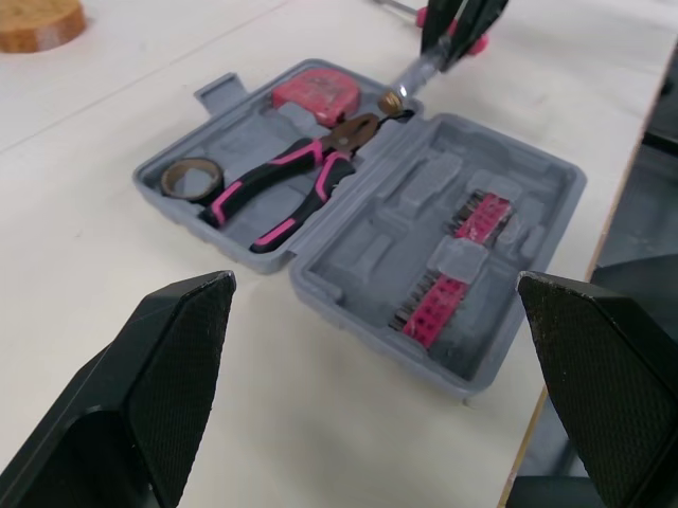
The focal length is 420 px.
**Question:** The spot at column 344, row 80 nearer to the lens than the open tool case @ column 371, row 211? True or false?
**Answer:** False.

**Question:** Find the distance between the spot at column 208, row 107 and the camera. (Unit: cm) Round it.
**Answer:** 31 cm.

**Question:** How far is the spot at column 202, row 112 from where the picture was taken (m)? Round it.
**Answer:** 0.34 m.

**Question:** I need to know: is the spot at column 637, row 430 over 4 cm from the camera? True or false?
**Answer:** True.

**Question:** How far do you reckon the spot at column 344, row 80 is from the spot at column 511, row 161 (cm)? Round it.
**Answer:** 15 cm.

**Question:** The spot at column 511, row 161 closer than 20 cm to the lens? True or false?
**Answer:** False.

